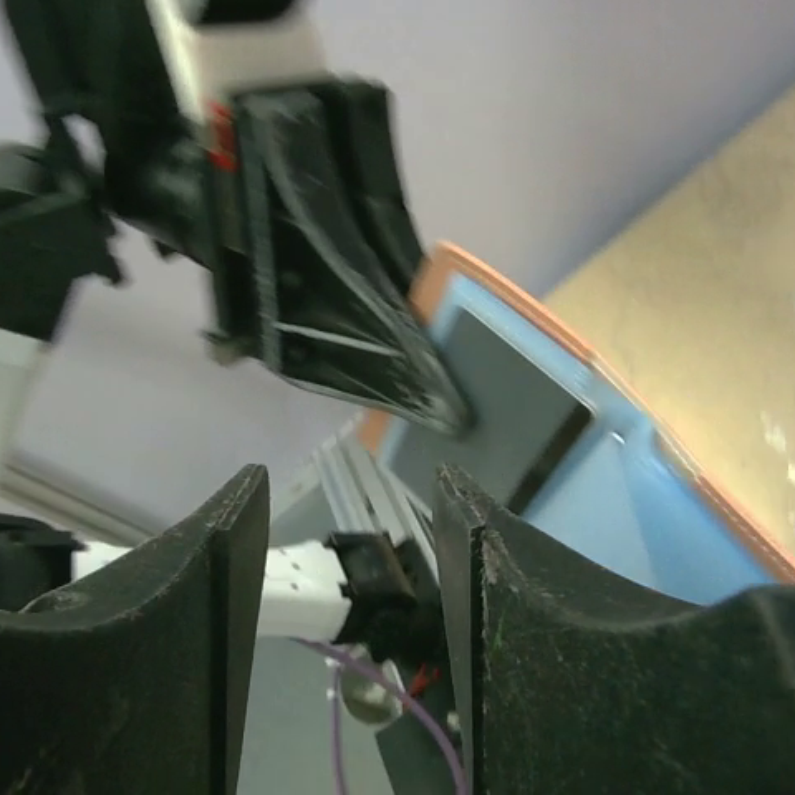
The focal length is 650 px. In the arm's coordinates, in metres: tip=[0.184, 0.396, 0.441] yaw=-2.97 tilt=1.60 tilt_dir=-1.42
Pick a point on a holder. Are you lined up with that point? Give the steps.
Holder: pixel (608, 446)
Going straight down, the gripper lands at: (766, 783)
Offset right in the picture ≈ 0.045 m (measured in the arm's xy plane; from this camera angle, the point appears left of the landing spot)
Offset up in the picture ≈ 0.024 m
Picture right, in the arm's axes = (cos(yaw), sin(yaw)) = (cos(-2.97), sin(-2.97)) = (-0.985, -0.171)
Picture up, in the arm's axes = (-sin(yaw), cos(yaw)) = (0.171, -0.985)
Move = offset right * picture right + offset up * picture up = 0.045 * (-0.985, -0.171) + 0.024 * (0.171, -0.985) = (-0.040, -0.031) m
Target = tip + move = (0.184, 0.396) + (-0.040, -0.031) = (0.144, 0.365) m
Distance to move = sqrt((-0.040)^2 + (-0.031)^2) = 0.051 m
Lined up (within 0.02 m)? 0.051 >= 0.02, so no
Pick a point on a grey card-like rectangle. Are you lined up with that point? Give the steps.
Grey card-like rectangle: pixel (510, 390)
Going straight down, the gripper lands at: (766, 783)
Offset right in the picture ≈ 0.025 m (measured in the arm's xy plane; from this camera angle, the point appears left of the landing spot)
Offset up in the picture ≈ 0.049 m
Picture right, in the arm's axes = (cos(yaw), sin(yaw)) = (cos(-2.97), sin(-2.97)) = (-0.985, -0.171)
Picture up, in the arm's axes = (-sin(yaw), cos(yaw)) = (0.171, -0.985)
Move = offset right * picture right + offset up * picture up = 0.025 * (-0.985, -0.171) + 0.049 * (0.171, -0.985) = (-0.016, -0.053) m
Target = tip + move = (0.184, 0.396) + (-0.016, -0.053) = (0.168, 0.343) m
Distance to move = sqrt((-0.016)^2 + (-0.053)^2) = 0.055 m
Lined up (within 0.02 m)? 0.055 >= 0.02, so no
